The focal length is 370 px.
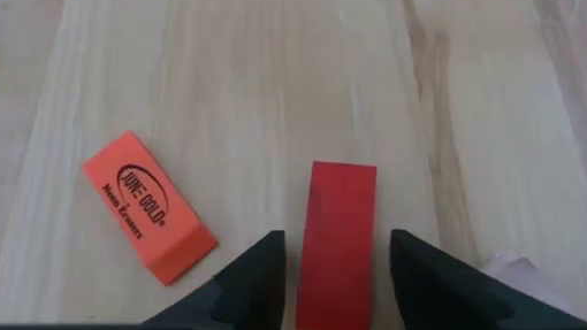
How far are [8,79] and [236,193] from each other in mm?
105

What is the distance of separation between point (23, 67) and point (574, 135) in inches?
7.93

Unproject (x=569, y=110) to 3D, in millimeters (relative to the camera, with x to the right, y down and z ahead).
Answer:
(91, -18, 120)

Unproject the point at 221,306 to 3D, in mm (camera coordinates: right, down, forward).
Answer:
(-12, 24, 63)

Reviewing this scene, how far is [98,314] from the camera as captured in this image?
11.1 cm

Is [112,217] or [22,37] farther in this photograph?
[22,37]

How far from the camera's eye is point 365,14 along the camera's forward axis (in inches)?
5.63

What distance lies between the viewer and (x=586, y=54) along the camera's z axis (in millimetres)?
127

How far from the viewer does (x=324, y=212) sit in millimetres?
111

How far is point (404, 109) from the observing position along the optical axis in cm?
12.6

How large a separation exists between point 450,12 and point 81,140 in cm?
14.3

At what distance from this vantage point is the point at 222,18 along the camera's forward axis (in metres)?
0.149

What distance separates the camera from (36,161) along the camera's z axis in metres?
0.134

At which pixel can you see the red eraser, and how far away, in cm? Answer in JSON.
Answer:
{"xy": [336, 247], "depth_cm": 10.7}

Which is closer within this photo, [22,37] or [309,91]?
[309,91]

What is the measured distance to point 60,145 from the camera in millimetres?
135

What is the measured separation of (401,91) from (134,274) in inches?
4.16
